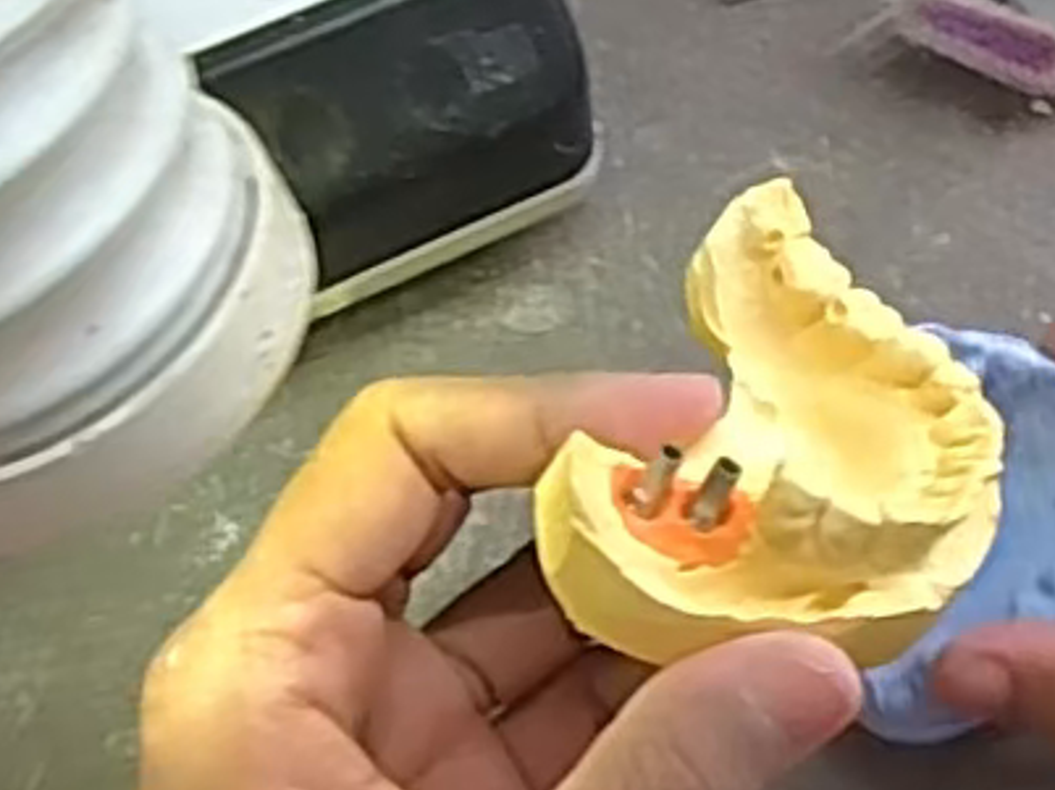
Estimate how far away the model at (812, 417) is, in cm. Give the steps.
Endpoints: (846, 265), (590, 642)
Real size ~ 6.3 cm
Size in pixels = sqrt((846 - 590)**2 + (642 - 265)**2) = 456 px
Focal length ~ 1590 px
Depth = focal length * real size / size in pixels = 1590 * 6.3 / 456 = 22.0 cm
